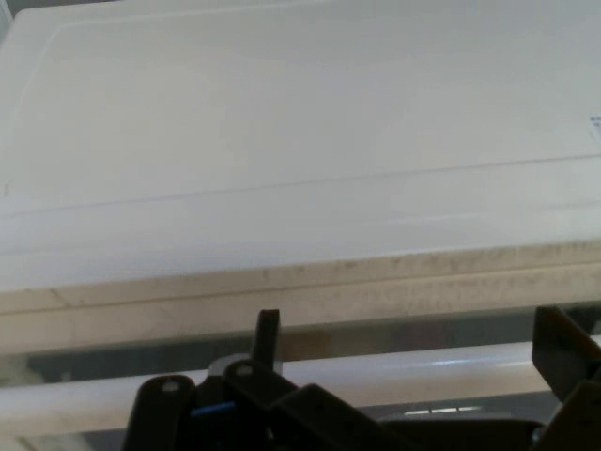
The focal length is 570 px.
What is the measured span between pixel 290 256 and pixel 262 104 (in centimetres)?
12.5

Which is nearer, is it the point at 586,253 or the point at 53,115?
the point at 586,253

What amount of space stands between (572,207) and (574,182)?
0.018 m

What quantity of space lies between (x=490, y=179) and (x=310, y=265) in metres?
0.105

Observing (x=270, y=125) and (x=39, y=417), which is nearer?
(x=39, y=417)

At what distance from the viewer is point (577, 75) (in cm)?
35.0

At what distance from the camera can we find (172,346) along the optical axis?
297 millimetres

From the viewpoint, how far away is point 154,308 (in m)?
0.279

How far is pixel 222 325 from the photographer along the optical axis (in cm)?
29.0

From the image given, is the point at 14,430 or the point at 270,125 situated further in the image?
the point at 270,125

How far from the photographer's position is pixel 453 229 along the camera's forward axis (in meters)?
0.271

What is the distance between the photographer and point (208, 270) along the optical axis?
26.6cm

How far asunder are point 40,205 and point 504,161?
24.5cm

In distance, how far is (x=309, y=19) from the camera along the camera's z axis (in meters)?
0.423

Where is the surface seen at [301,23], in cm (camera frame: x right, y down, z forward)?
(0.1, -14.9, 42.0)

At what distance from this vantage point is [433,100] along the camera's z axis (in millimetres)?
343

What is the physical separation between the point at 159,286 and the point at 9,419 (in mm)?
83

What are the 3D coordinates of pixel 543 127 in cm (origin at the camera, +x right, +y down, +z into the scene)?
(13.4, -5.4, 31.8)

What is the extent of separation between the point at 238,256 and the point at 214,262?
0.037ft

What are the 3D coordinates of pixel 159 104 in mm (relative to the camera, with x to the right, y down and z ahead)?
(-89, -75, 358)

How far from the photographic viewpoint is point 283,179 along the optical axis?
30.3 cm
